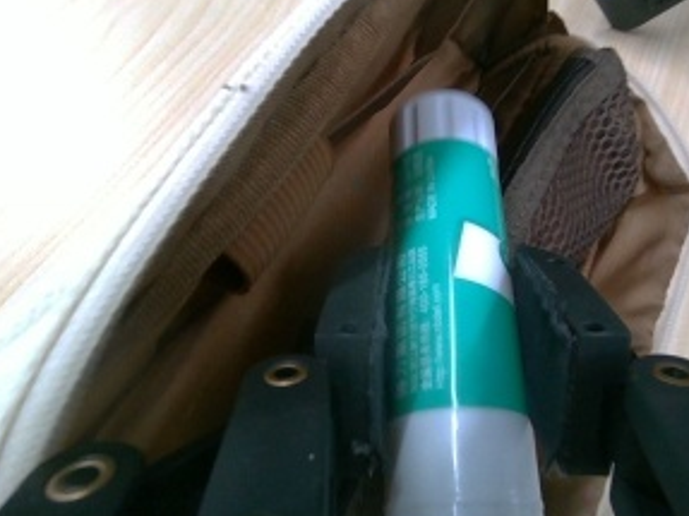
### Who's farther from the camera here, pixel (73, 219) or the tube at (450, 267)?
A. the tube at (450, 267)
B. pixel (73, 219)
B

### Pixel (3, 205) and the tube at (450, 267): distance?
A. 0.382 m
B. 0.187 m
B

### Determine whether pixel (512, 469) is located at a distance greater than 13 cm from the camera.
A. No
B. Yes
A

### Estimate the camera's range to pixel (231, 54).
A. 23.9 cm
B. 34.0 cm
A

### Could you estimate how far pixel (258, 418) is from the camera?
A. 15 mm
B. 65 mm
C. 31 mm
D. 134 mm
B

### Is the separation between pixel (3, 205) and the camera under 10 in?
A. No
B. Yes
B

